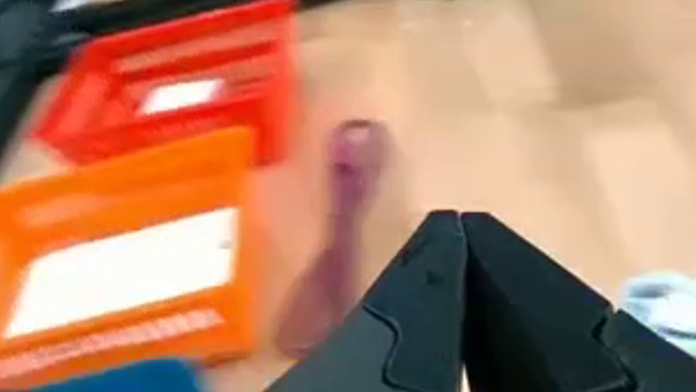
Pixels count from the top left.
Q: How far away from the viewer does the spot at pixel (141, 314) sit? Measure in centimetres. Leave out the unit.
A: 31.3
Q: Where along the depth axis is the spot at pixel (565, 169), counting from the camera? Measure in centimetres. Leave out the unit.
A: 37.8
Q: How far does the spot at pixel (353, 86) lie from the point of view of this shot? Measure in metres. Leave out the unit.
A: 0.487
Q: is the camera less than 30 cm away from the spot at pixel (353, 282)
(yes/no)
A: no
